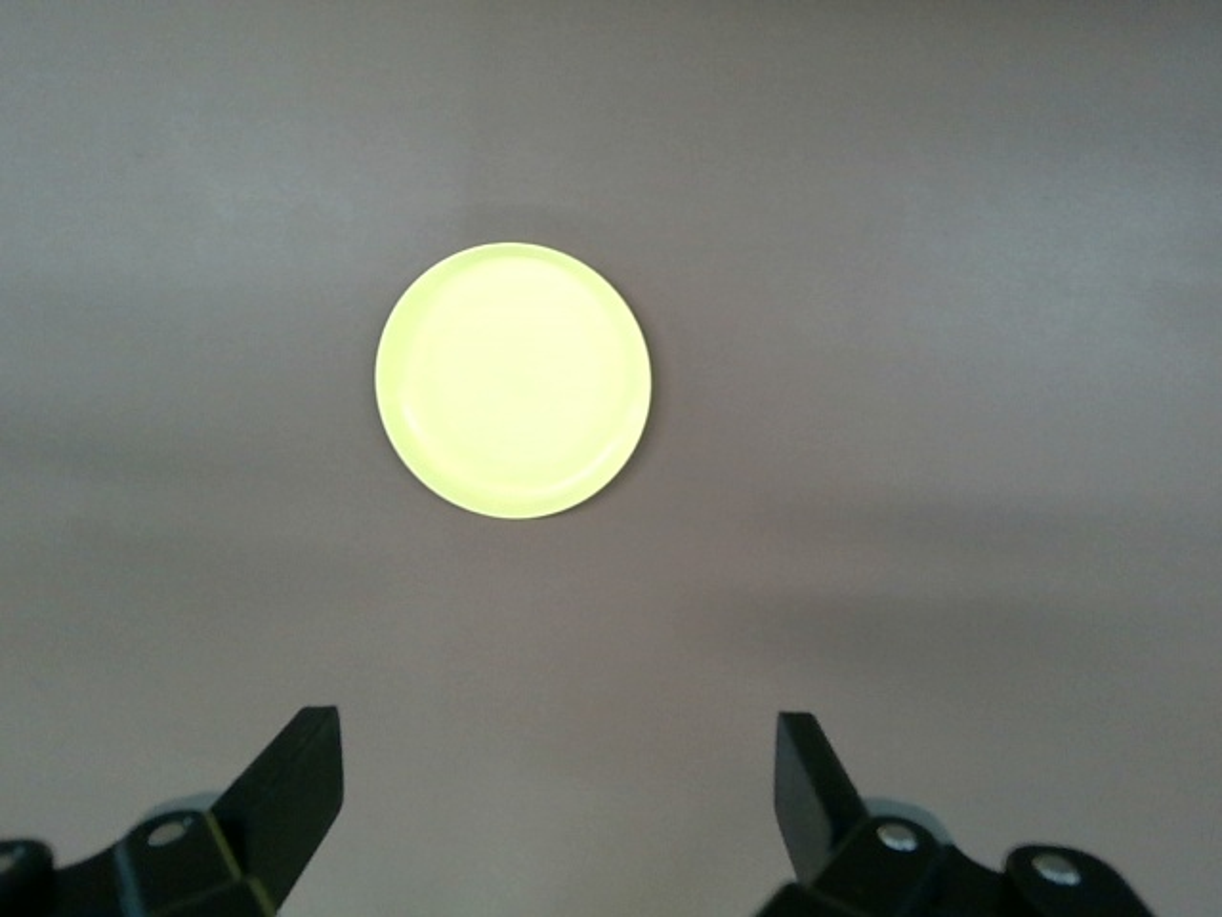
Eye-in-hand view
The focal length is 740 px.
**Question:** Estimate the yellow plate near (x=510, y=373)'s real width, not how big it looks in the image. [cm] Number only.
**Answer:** 18.6

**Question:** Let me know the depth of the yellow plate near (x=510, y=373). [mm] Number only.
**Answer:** 509

